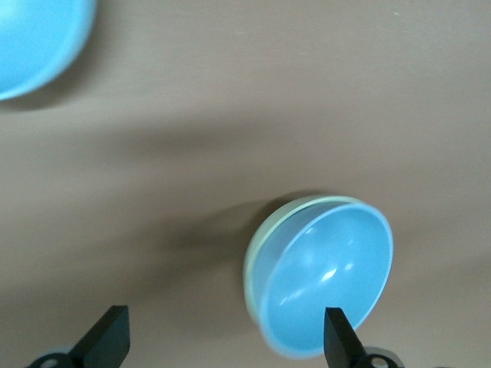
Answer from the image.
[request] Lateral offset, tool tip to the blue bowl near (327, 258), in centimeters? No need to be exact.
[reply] 9 right
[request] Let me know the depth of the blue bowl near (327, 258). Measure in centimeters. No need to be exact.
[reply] 32
